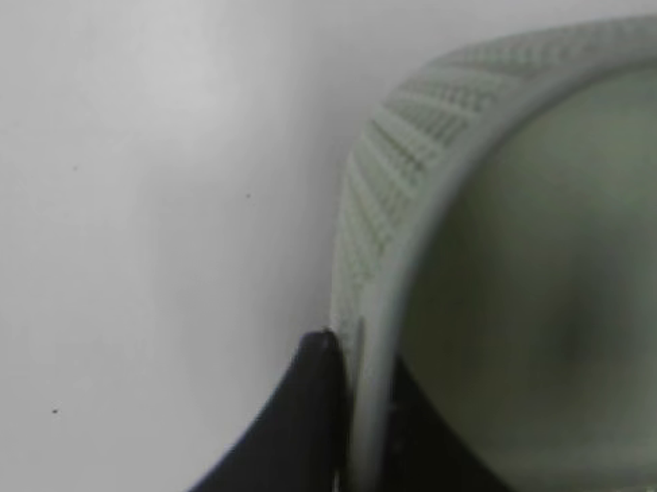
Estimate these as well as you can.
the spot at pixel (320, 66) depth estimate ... 212 mm.
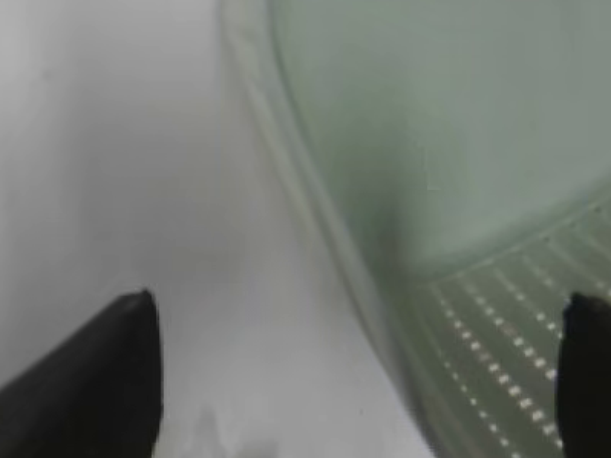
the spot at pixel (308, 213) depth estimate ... 223 mm.
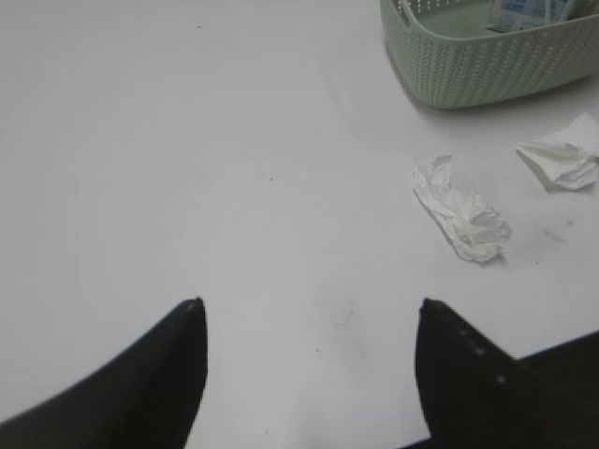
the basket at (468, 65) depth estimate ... 351 mm.
